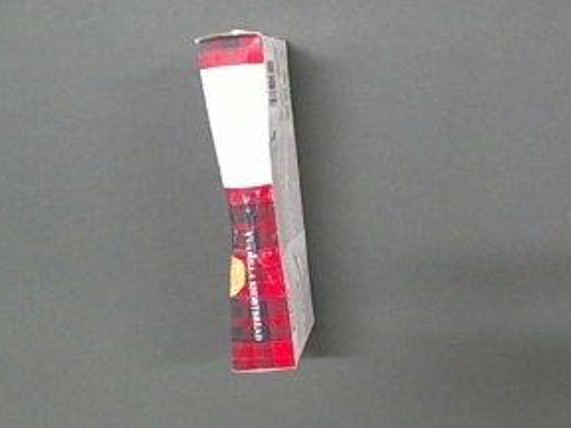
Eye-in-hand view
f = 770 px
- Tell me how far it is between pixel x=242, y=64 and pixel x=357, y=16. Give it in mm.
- 107 mm.
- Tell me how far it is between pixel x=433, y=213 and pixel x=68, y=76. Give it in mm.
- 265 mm.
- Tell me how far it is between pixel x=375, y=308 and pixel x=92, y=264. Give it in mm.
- 203 mm.
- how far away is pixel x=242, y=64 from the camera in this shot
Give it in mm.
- 444 mm.
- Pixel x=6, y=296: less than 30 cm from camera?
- No.
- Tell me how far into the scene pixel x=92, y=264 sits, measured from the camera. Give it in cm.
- 57.3 cm.
